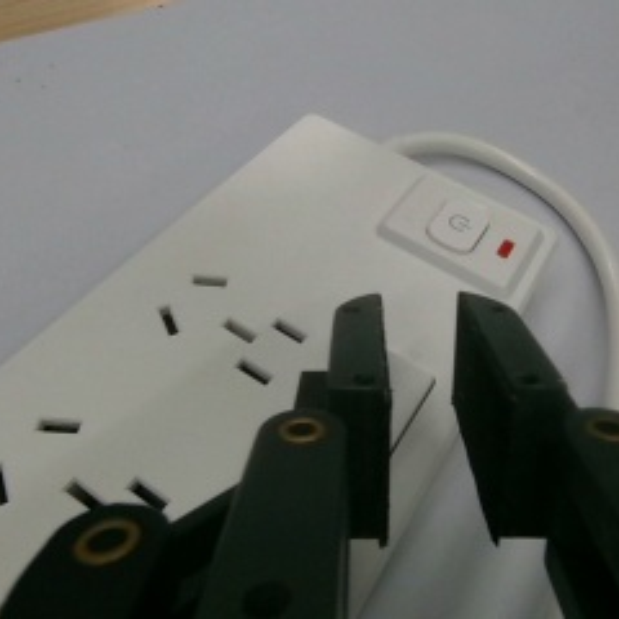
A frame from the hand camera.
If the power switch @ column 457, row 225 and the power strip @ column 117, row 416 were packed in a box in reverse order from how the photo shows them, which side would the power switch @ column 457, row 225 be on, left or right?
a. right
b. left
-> b.
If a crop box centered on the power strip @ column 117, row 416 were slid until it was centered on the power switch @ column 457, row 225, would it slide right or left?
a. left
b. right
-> b.
